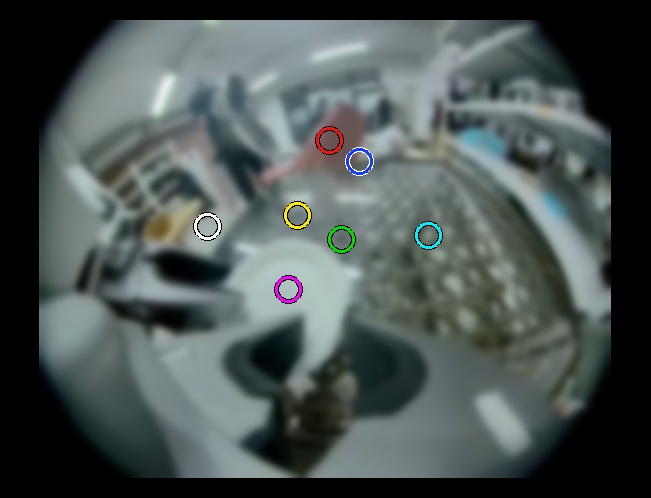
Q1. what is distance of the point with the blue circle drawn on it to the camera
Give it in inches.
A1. 16.2 inches

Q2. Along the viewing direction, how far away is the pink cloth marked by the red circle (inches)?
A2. 22.3 inches

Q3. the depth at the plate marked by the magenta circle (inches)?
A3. 5.1 inches

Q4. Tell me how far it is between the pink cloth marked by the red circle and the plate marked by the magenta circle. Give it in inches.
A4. 28.7 inches

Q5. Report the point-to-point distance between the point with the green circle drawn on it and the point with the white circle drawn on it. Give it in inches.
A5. 116.9 inches

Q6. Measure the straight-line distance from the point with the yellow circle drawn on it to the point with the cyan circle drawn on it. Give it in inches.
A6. 9.1 inches

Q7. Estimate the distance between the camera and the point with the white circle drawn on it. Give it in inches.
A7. 80.3 inches

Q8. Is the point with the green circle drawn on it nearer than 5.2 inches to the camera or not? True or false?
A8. False

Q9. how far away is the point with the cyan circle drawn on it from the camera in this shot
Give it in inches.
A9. 6.5 inches

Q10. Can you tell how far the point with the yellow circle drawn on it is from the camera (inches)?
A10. 10.1 inches

